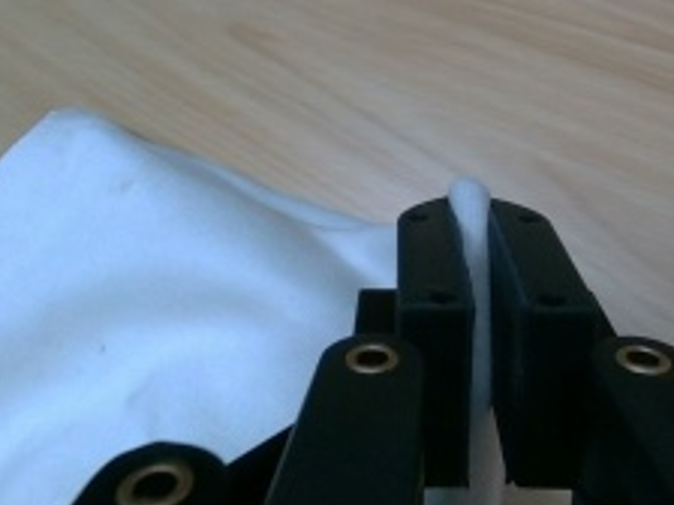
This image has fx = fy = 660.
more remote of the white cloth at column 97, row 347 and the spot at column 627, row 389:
white cloth at column 97, row 347
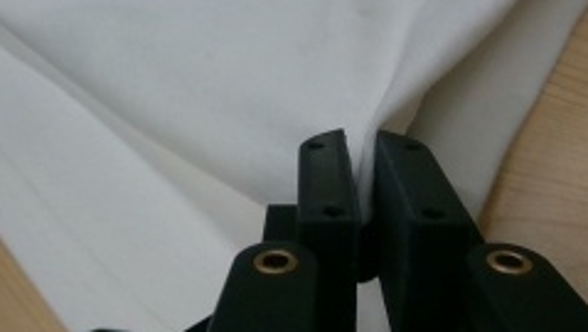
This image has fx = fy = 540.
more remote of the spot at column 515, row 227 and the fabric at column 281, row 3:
fabric at column 281, row 3
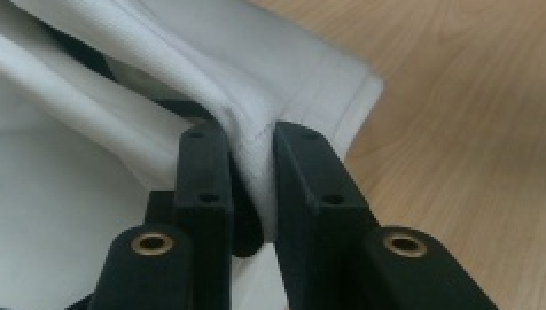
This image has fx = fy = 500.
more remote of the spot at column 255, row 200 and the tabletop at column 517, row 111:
tabletop at column 517, row 111
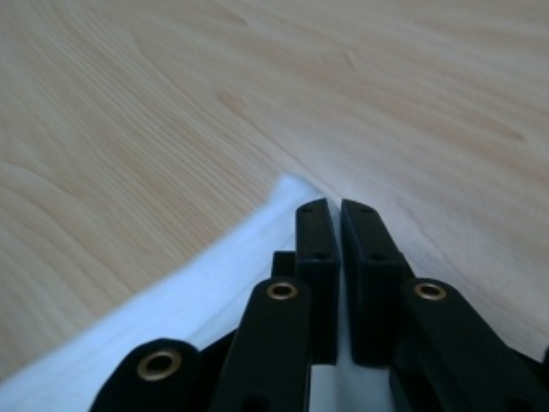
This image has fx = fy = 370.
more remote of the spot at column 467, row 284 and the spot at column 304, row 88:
spot at column 304, row 88
